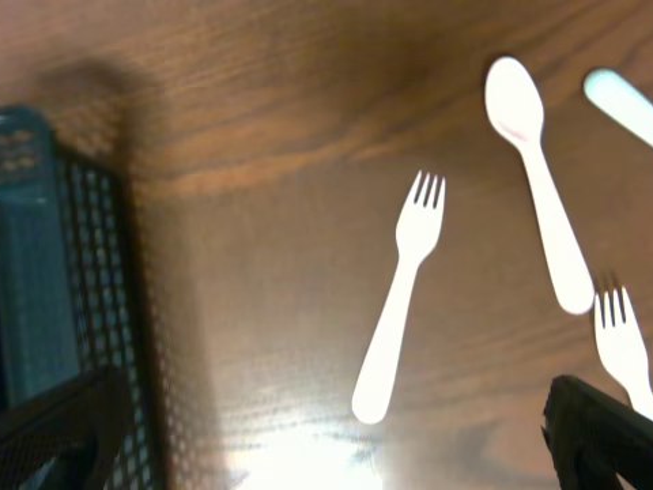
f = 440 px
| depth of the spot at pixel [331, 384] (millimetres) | 284 |
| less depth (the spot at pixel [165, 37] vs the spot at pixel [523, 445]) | spot at pixel [523, 445] |
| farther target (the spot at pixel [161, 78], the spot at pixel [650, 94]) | spot at pixel [161, 78] |
